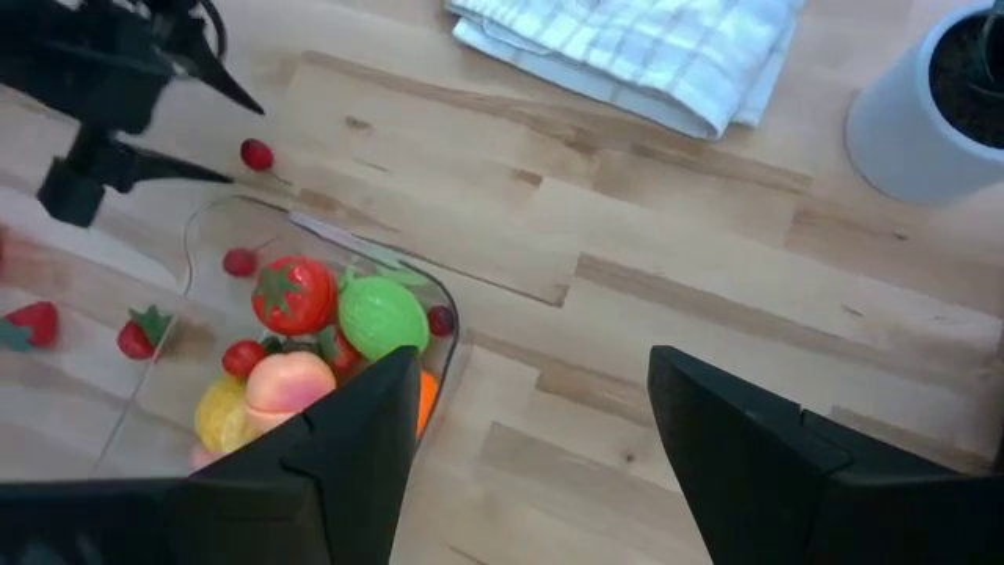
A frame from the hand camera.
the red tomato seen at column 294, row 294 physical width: 0.052 meters.
